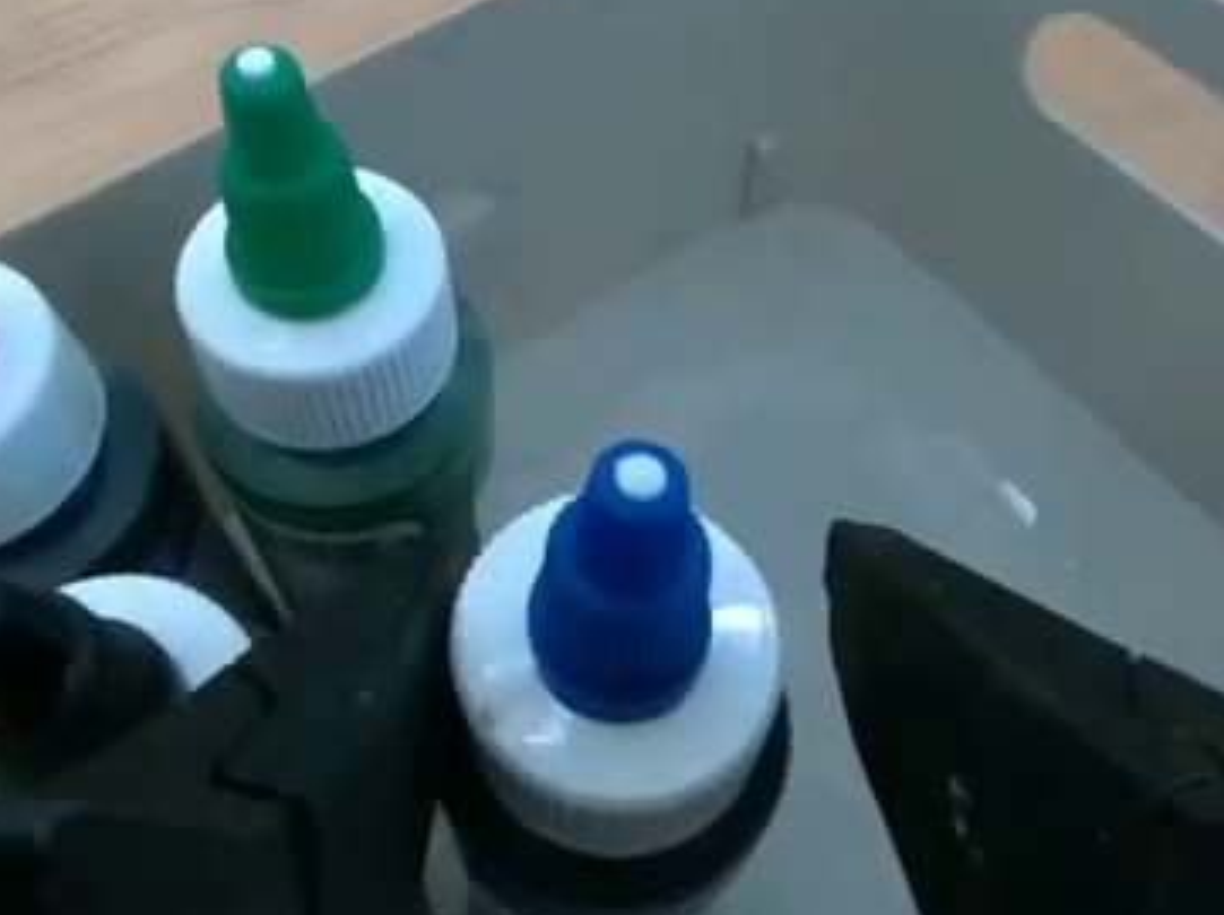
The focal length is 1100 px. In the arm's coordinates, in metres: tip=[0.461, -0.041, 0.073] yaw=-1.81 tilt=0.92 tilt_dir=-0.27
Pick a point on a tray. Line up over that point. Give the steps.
Tray: at (1201, 150)
Going straight down, the gripper lands at: (578, 747)
Gap right in the image ≈ 0.145 m
Gap up in the image ≈ 0.132 m
Image right, in the arm's axes = (cos(yaw), sin(yaw)) = (cos(-1.81), sin(-1.81)) = (-0.237, -0.972)
Image up, in the arm's axes = (-sin(yaw), cos(yaw)) = (0.972, -0.237)
Move = gap right × image right + gap up × image up = 0.145 × (-0.237, -0.972) + 0.132 × (0.972, -0.237) = (0.094, -0.172) m
New position = tip + move = (0.461, -0.041) + (0.094, -0.172) = (0.555, -0.213) m
Length of the move = √(0.094² + (-0.172)²) = 0.196 m
Lined up already (within 0.02 m)? 0.196 ≥ 0.02, so no
